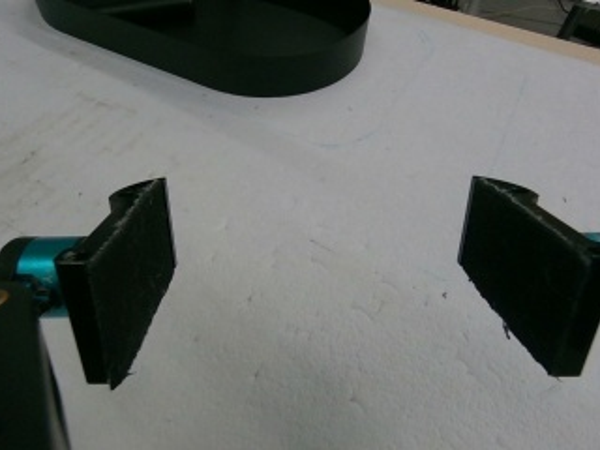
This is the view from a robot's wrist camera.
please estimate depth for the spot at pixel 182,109 ~260 mm
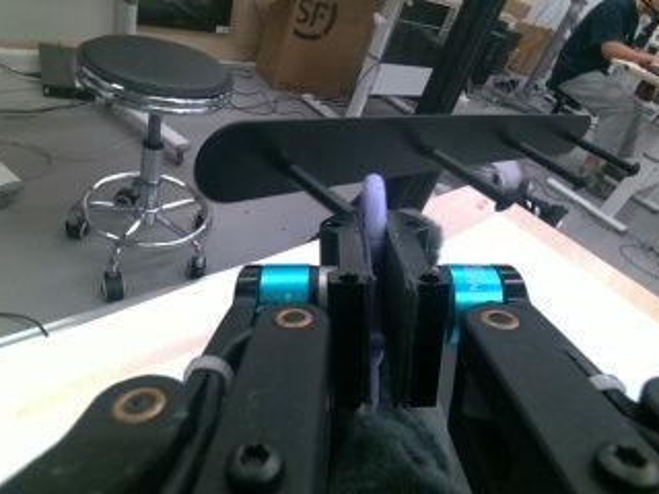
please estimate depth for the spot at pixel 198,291 ~343 mm
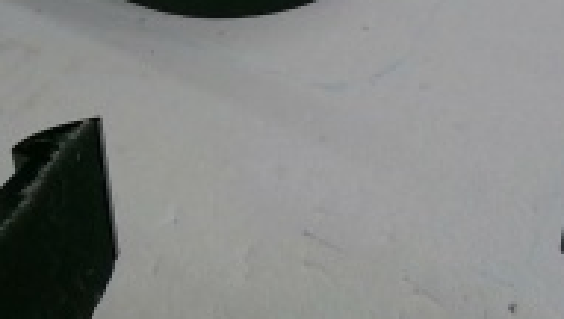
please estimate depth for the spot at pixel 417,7 ~284 mm
